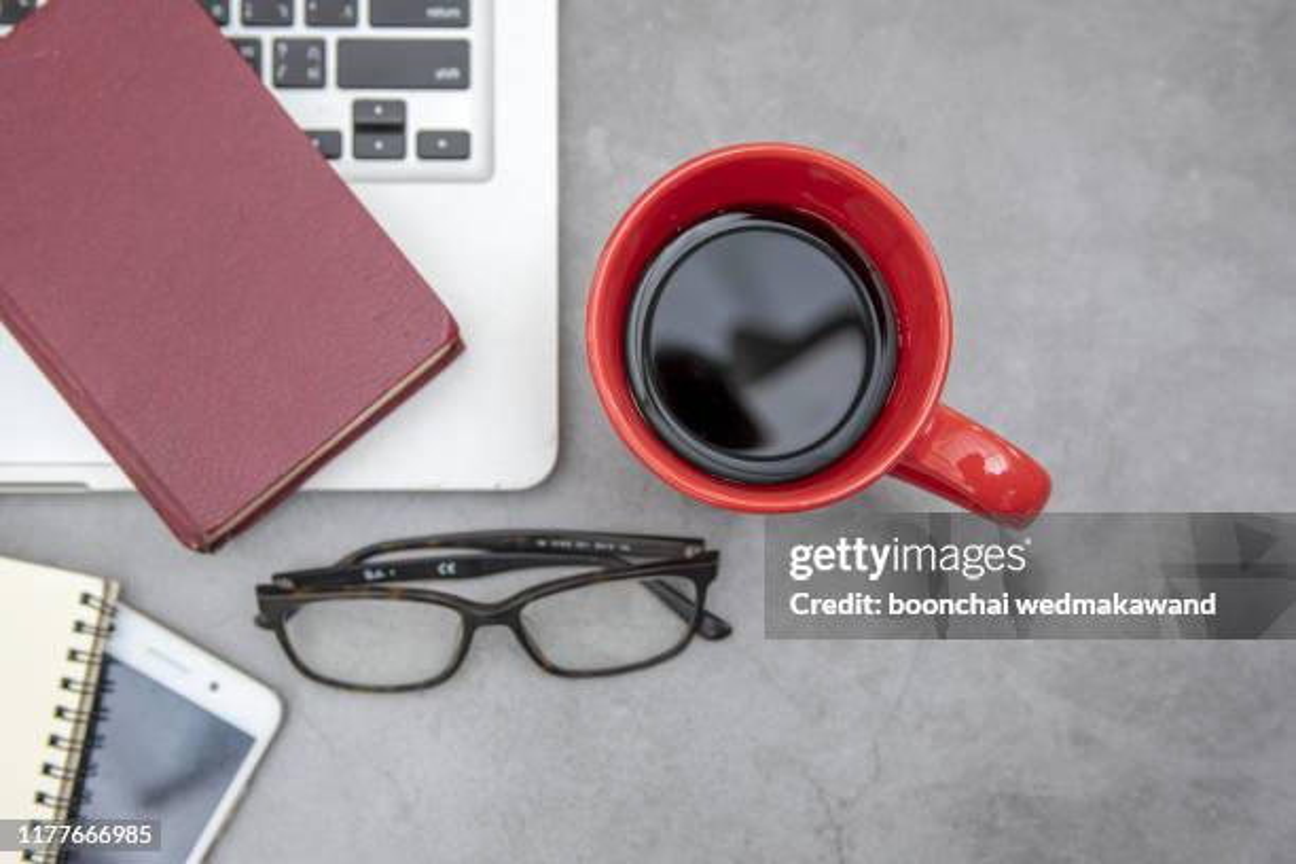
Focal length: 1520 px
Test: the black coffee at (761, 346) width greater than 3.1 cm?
Yes.
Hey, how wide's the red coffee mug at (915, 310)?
9.0 cm.
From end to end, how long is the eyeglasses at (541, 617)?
13.8 cm.
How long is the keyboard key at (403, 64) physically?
3.8 cm.
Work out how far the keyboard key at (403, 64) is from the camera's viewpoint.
44.3 cm.
